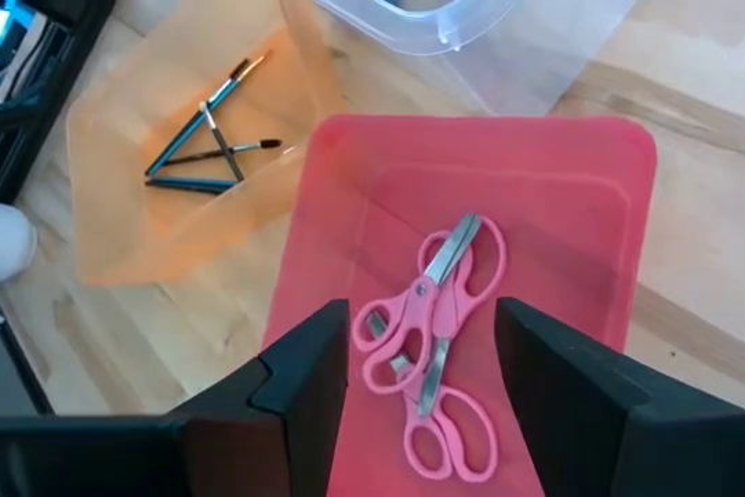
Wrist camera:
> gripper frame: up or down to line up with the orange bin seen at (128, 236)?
Down
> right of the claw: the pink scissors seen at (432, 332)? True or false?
True
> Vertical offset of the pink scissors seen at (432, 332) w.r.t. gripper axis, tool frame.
Down 0.093m
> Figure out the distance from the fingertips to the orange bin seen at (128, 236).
0.391m
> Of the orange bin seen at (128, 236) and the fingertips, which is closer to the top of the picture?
The orange bin seen at (128, 236)
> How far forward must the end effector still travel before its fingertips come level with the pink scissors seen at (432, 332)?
0.147m
